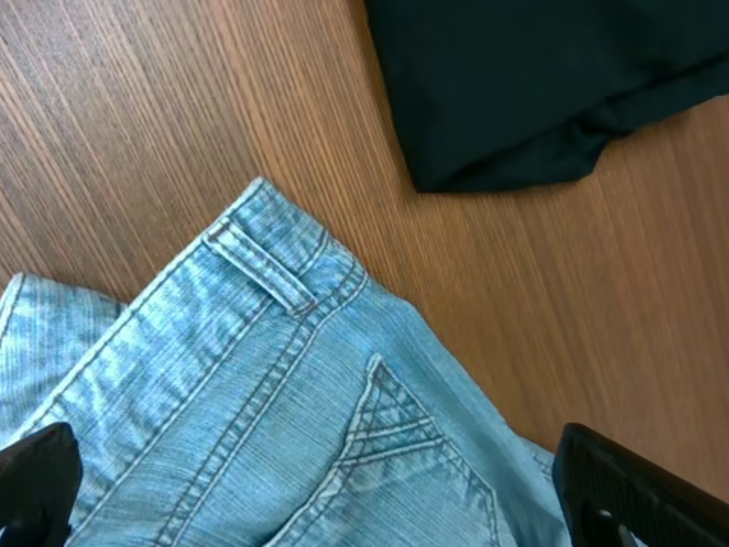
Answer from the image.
From where this photo was taken, how far away is the stitched pocket at column 400, row 483?
A: 20.3 inches
B: 4.4 inches
C: 9.5 inches
Answer:
C
how far away is the point at column 61, row 336 from the camera in this shot
A: 3.0 inches
B: 6.5 inches
C: 30.6 inches
D: 14.1 inches
Answer:
B
Report the depth value at the point at column 25, row 61.
A: 3.3 inches
B: 7.0 inches
Answer:
B
So which is further, the point at column 296, row 467 or the point at column 564, row 119?
A: the point at column 564, row 119
B: the point at column 296, row 467
Answer:
A
Give the depth of the point at column 532, row 259 relative to the camera.
A: 6.3 inches
B: 22.4 inches
C: 11.9 inches
D: 42.3 inches
Answer:
C
How much is the distance from the stitched pocket at column 400, row 483 to the point at column 25, row 61?
A: 9.6 inches
B: 16.1 inches
Answer:
A
